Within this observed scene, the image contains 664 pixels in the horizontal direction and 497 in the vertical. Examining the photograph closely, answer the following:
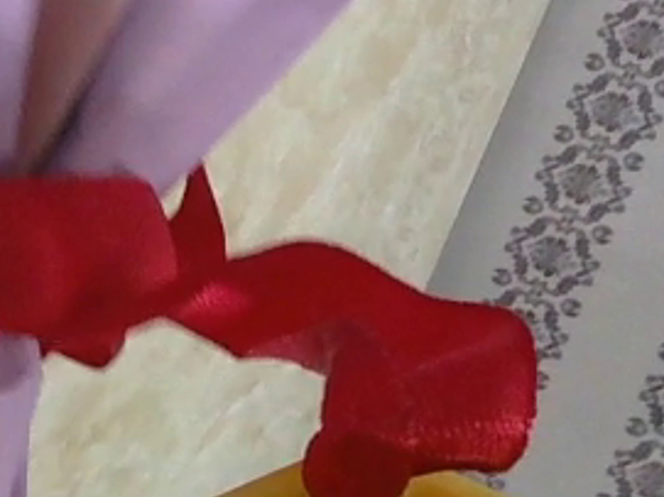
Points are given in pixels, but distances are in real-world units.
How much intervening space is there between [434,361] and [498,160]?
26.83 inches

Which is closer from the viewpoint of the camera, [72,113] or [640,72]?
[72,113]

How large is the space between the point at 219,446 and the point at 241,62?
31.4 cm

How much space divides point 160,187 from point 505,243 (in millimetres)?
603

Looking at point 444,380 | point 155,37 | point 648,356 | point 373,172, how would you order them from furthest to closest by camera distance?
point 648,356
point 373,172
point 155,37
point 444,380

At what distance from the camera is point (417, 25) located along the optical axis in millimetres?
437

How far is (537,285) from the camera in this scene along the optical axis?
28.75 inches

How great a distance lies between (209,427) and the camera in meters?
0.413

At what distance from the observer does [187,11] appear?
4.96 inches

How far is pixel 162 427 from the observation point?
0.367m

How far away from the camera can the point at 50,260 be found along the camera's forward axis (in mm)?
126

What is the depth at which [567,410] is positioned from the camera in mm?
723

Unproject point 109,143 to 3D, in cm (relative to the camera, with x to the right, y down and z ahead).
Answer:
(-3.1, -1.5, 13.4)

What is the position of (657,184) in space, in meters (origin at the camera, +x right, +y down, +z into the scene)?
(0.242, -0.047, 0.707)

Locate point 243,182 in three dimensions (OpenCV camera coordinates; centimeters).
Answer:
(-3.1, -2.3, 33.7)

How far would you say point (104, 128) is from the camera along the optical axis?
5.21 inches

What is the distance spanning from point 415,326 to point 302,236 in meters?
0.342

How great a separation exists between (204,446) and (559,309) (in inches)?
15.08

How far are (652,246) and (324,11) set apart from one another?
0.609m

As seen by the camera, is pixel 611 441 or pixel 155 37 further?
pixel 611 441

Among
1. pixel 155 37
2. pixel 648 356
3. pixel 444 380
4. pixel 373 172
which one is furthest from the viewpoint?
pixel 648 356

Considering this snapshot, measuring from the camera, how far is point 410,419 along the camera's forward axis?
0.072m

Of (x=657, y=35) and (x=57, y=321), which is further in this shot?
(x=657, y=35)
